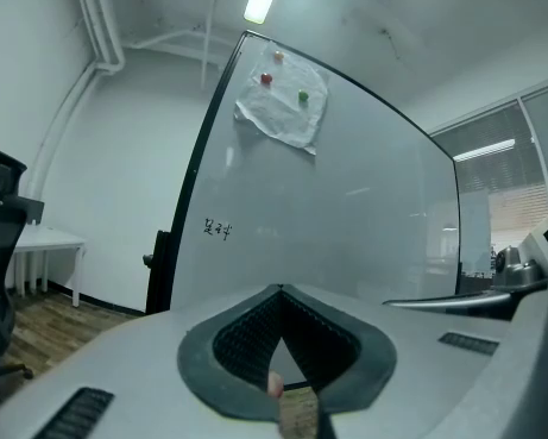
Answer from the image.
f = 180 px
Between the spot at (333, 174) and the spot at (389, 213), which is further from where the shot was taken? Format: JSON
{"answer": "spot at (389, 213)"}
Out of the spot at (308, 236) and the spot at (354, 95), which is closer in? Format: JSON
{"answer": "spot at (308, 236)"}
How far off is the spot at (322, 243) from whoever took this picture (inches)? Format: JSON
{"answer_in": 14.9}
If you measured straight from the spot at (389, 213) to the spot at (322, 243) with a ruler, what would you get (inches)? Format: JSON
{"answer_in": 9.9}
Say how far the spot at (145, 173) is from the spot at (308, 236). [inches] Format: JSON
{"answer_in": 83.1}
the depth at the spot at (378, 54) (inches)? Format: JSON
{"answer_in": 62.8}
